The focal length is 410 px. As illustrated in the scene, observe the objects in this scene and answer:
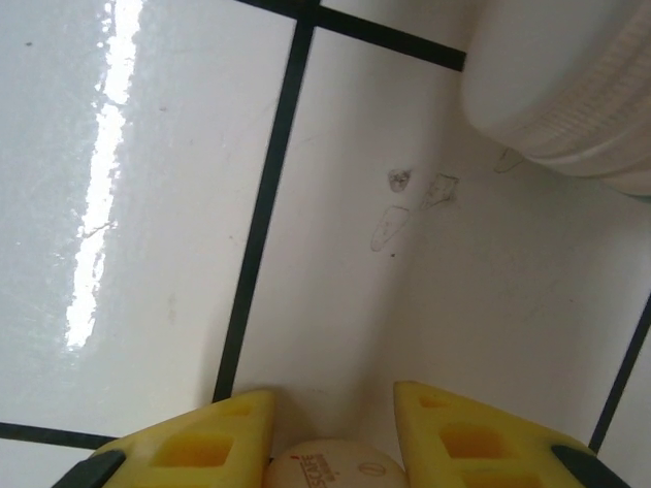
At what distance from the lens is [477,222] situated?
0.301ft

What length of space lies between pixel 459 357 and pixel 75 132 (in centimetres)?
9.7

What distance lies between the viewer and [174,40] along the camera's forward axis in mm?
77

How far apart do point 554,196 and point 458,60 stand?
0.04 m

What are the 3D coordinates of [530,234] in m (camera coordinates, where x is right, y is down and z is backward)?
(0.048, -0.002, -0.094)

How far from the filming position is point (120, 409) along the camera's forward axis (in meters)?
0.09

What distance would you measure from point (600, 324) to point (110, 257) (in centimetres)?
11.6

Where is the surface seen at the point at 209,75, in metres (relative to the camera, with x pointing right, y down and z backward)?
(-0.022, -0.033, -0.079)

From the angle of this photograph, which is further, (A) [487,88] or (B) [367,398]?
(B) [367,398]

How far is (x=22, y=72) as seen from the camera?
7.5 cm

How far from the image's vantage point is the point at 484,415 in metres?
0.07

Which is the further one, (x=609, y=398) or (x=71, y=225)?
(x=609, y=398)

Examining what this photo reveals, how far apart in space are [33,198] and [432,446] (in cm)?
8.7

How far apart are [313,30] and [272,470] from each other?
8.6cm

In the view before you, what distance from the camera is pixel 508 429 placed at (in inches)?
2.59

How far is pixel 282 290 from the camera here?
0.294 feet

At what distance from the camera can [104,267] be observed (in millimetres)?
84

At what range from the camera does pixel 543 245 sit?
9.5 cm

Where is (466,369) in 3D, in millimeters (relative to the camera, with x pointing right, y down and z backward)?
(35, 31, -99)

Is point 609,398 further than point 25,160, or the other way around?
point 609,398

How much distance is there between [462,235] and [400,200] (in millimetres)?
17
